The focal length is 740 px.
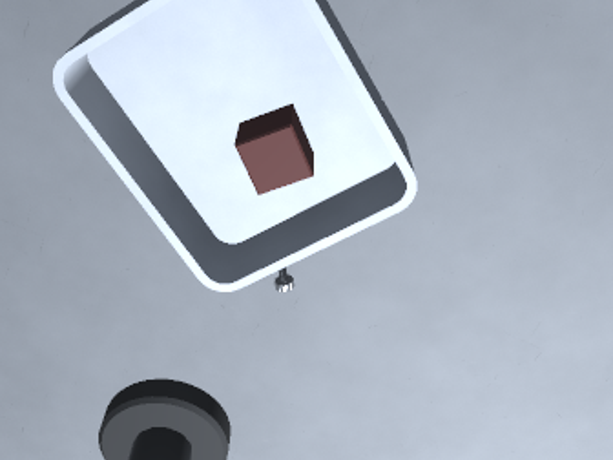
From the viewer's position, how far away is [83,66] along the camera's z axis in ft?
1.242

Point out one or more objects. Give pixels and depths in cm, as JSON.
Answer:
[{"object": "tray", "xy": [225, 79], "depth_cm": 39.3}, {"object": "bolt", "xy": [283, 282], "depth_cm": 45.3}, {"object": "block", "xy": [274, 150], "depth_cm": 37.9}]

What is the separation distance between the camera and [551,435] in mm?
525

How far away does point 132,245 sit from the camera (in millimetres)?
450

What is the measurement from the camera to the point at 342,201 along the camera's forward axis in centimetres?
41.6

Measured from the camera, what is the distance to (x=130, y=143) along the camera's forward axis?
0.392 m

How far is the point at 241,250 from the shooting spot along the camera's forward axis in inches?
17.10

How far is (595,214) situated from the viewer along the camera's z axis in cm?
43.7

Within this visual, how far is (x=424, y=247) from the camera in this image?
449 millimetres
